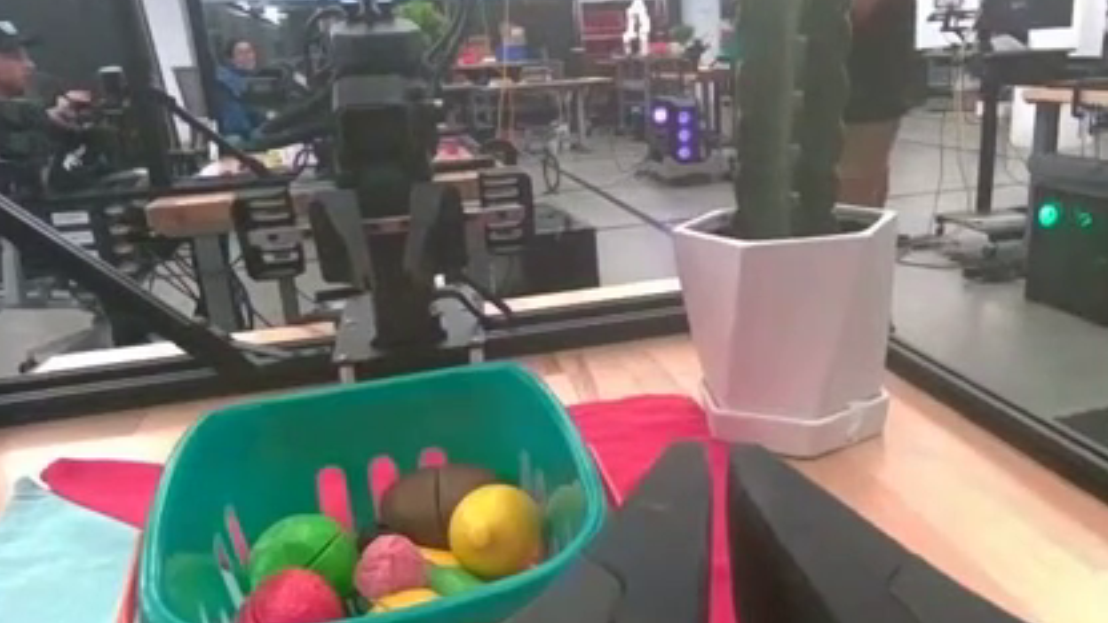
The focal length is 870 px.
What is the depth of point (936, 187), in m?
5.113
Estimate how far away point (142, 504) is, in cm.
52.0
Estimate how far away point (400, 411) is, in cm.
46.5
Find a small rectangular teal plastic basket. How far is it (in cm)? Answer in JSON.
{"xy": [262, 453], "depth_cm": 43.4}
